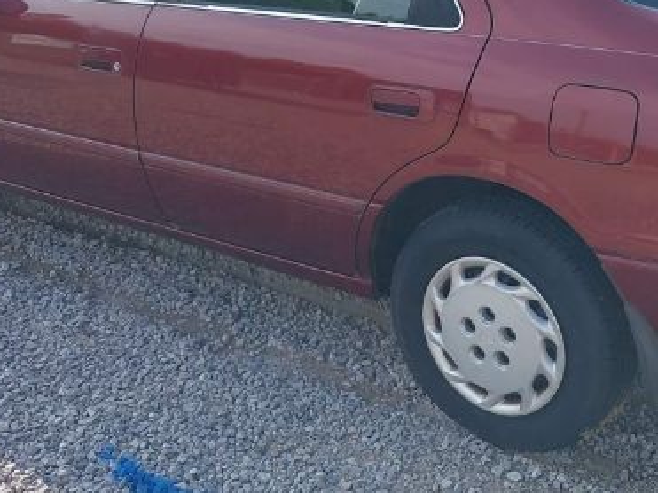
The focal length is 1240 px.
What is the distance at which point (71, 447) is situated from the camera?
3.67 meters

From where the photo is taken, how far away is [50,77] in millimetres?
4245

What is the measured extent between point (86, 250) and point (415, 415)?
5.96 feet

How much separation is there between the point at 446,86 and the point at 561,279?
22.8 inches

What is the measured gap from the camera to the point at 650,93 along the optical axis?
2.85m

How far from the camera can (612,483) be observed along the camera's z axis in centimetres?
331

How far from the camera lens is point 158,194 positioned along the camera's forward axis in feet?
13.4

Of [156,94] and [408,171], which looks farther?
[156,94]

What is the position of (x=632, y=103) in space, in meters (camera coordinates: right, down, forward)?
(0.72, -0.34, 2.88)

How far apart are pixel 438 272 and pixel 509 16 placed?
0.73m

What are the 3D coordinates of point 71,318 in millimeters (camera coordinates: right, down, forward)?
(-882, 241, 4438)

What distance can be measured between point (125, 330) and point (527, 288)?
1.64 m

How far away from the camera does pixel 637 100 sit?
113 inches

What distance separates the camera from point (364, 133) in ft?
11.2

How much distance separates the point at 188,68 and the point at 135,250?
1.31 metres

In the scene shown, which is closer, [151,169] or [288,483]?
[288,483]

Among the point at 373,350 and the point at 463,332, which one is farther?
the point at 373,350

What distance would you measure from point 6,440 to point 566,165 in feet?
5.98

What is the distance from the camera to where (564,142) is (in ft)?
9.84

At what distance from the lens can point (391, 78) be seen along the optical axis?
330 centimetres

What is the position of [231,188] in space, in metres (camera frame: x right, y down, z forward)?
(-0.30, -0.18, 3.84)
